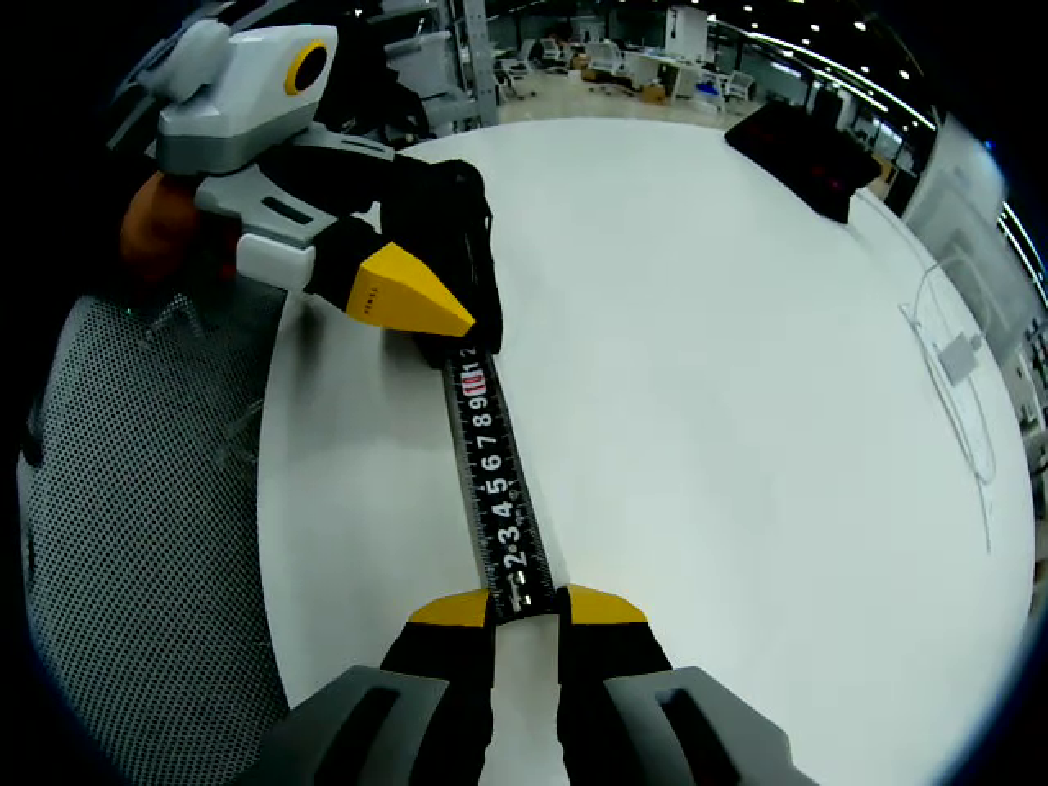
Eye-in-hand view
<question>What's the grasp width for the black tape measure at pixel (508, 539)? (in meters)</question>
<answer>0.023 m.</answer>
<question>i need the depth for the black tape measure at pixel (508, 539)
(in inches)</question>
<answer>4.4 in.</answer>
